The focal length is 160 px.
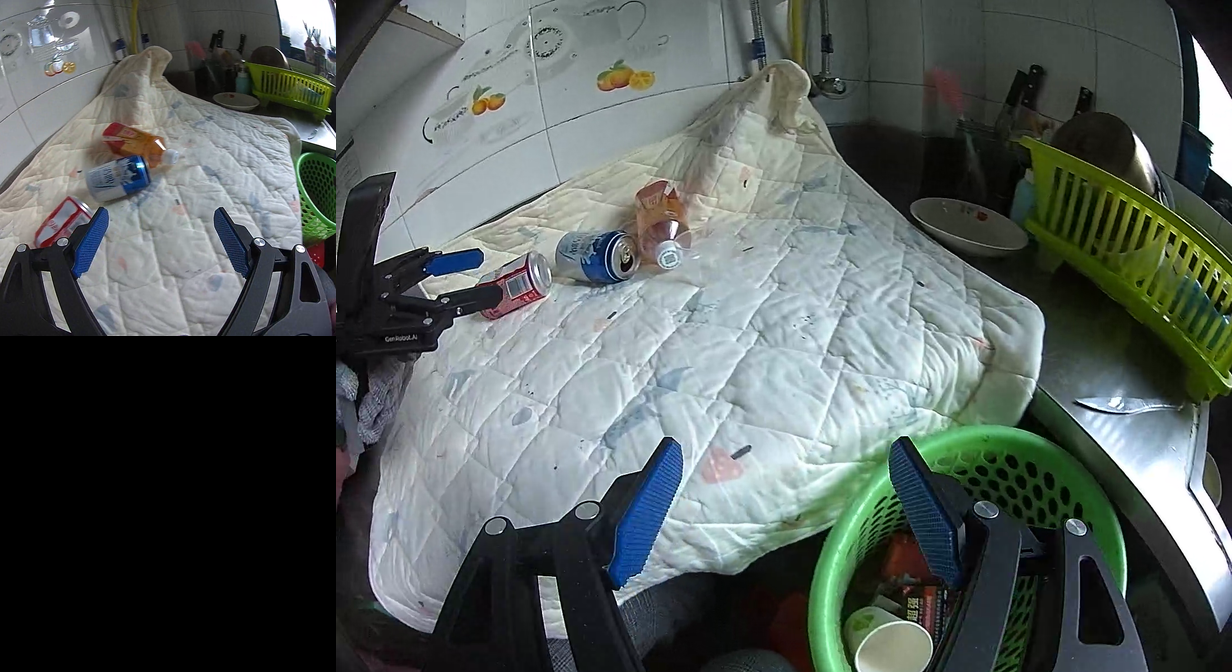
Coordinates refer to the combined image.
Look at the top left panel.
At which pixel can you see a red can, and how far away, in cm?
(62, 222), 18.4 cm

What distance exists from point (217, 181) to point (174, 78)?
1.966ft

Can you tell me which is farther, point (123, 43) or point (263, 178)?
point (123, 43)

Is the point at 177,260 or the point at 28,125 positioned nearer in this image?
the point at 177,260

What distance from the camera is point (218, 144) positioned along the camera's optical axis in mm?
363

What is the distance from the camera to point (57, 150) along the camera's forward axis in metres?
0.300

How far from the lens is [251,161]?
0.302 meters

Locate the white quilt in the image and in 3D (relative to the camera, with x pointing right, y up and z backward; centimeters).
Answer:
(186, 181), at (3.4, -2.5, -29.5)

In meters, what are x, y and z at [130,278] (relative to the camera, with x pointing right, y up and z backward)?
(-0.049, -0.149, -0.172)

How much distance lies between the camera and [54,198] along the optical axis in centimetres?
28.5

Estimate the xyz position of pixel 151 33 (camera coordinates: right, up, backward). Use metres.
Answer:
(-0.072, 0.625, -0.544)

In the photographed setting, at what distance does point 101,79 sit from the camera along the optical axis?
0.406 metres

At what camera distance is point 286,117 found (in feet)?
1.490

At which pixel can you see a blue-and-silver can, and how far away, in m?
[116, 178], 0.250 m

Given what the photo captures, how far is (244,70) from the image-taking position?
0.549m

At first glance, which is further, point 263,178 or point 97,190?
point 263,178

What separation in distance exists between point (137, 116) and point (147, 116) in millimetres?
39

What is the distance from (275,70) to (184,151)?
47.8 cm

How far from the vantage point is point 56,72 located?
0.269 meters

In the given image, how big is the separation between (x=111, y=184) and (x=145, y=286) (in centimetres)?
16.6

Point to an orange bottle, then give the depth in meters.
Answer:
[137,145], 0.309 meters
